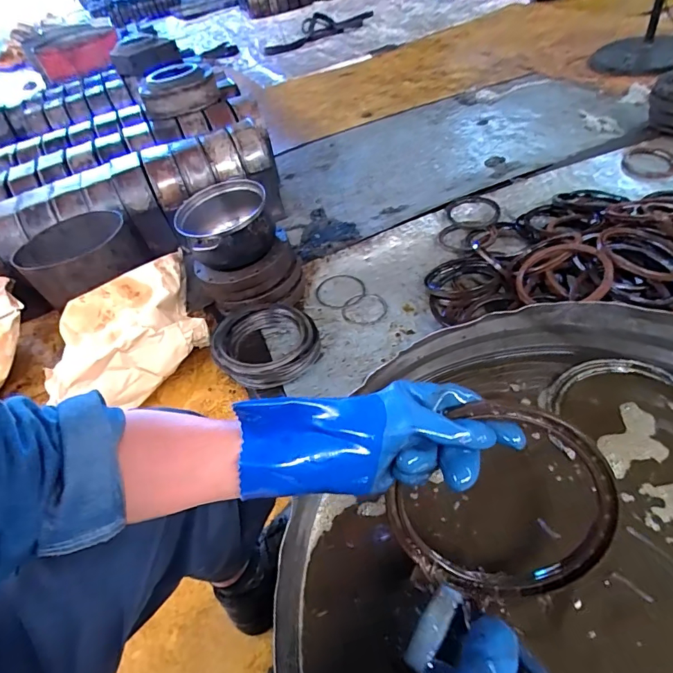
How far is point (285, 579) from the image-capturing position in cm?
38.7

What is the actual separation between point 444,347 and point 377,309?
1.733 ft

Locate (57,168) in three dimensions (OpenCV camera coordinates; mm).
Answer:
(-904, -544, 1427)

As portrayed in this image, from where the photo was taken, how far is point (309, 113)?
2.02 metres

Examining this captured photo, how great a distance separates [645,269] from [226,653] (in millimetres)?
1056

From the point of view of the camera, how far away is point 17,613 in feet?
1.10

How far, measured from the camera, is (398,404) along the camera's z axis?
13.67 inches

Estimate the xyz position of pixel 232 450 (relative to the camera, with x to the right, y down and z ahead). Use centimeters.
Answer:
(-7.8, 8.6, 33.2)

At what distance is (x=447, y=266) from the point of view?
3.677ft

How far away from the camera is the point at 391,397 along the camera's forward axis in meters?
0.35

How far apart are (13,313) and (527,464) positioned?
3.776 ft

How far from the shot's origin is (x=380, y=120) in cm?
193.3

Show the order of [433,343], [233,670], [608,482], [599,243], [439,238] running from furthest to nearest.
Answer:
1. [439,238]
2. [599,243]
3. [233,670]
4. [433,343]
5. [608,482]

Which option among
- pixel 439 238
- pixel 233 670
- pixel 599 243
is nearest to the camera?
pixel 233 670

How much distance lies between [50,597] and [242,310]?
71.3 cm

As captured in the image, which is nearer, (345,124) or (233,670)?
(233,670)

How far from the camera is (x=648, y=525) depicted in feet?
1.40

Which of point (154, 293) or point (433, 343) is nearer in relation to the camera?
point (433, 343)

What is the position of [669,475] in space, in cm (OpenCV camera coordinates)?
(34.5, 14.4, 45.6)

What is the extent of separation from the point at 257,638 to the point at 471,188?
1360mm

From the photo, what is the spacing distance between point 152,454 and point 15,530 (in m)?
0.09

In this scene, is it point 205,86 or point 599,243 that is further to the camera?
point 205,86

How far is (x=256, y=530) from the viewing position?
1.884 ft
